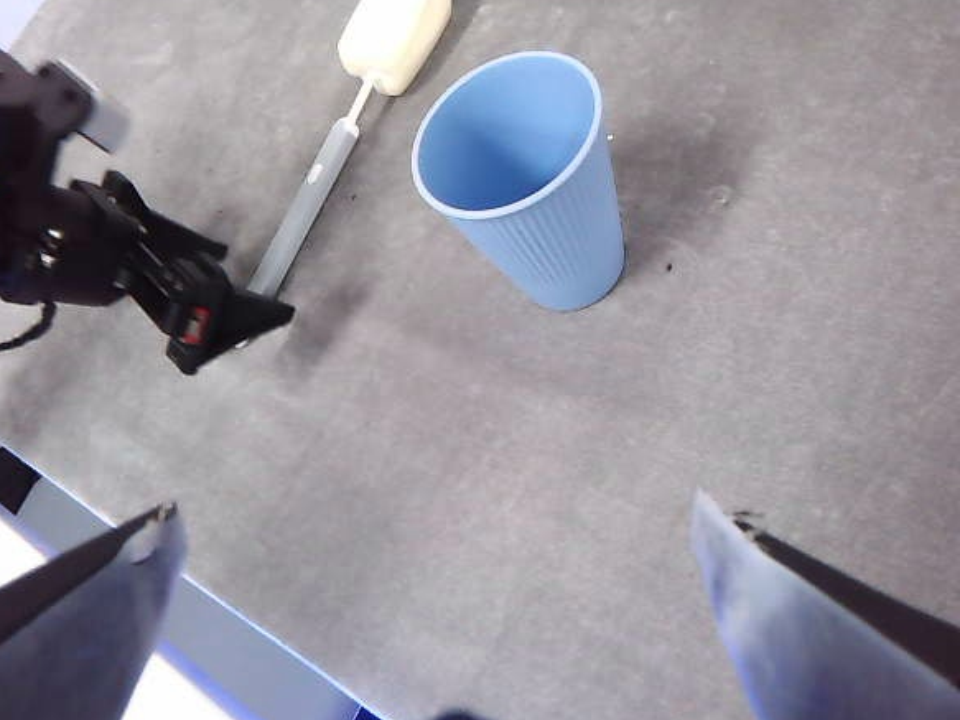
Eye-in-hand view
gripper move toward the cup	right by 0.039 meters, up by 0.032 meters, forward by 0.271 meters
